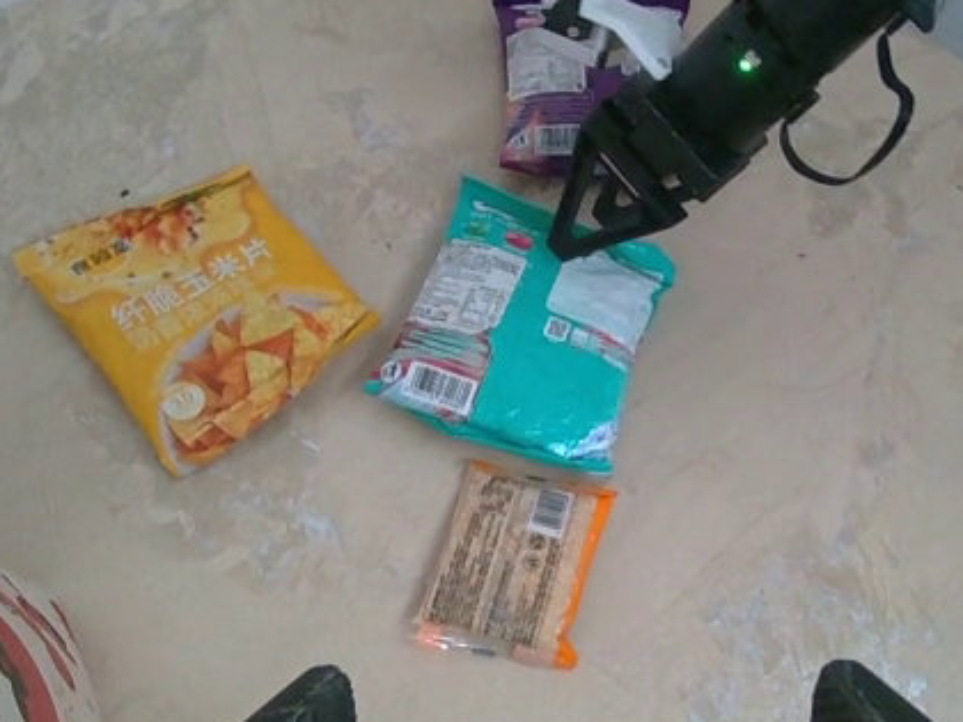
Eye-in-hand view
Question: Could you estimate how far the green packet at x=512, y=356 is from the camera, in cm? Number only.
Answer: 46.0

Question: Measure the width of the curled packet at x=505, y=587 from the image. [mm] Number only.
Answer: 71

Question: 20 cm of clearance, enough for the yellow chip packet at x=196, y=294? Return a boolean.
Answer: True

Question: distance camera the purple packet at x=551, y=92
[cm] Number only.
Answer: 55.0

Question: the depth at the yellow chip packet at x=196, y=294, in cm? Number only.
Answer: 47.2

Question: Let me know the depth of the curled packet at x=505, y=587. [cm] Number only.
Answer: 42.7

